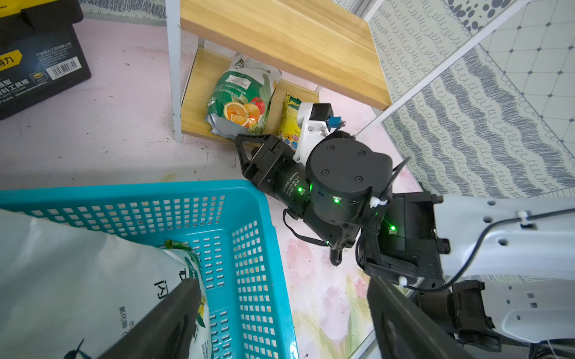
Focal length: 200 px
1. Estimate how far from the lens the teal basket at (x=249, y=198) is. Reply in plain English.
Looks like 0.270 m.
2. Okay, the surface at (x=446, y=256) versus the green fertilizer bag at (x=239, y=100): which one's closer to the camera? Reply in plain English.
The surface at (x=446, y=256), by the look of it.
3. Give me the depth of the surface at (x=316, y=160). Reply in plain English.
0.191 m.
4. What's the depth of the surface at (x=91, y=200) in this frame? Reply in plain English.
It's 0.198 m away.
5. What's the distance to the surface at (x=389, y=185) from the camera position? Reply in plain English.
Roughly 0.171 m.
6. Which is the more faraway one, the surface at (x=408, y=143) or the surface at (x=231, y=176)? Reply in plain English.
My answer is the surface at (x=408, y=143).
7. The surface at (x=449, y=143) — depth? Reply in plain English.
Depth: 0.577 m.
